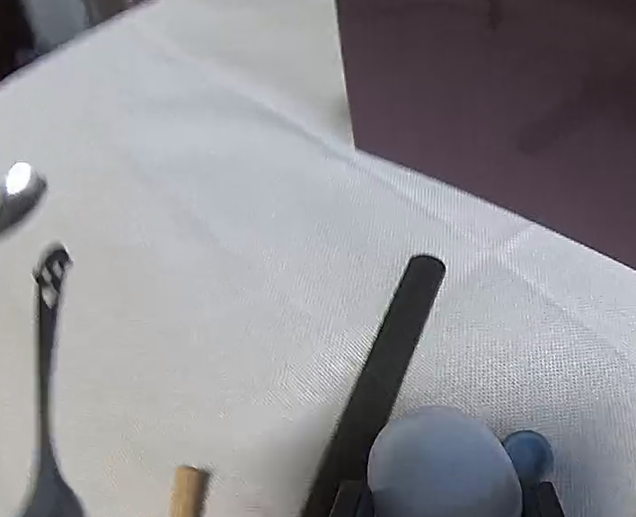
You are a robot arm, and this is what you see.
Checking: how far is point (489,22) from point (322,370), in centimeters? 11.0 cm
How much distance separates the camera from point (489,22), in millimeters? 140 mm
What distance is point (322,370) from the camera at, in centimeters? 15.7 cm
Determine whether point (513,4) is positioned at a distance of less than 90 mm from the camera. No
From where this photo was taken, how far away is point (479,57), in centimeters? 15.1 cm
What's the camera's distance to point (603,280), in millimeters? 162 mm
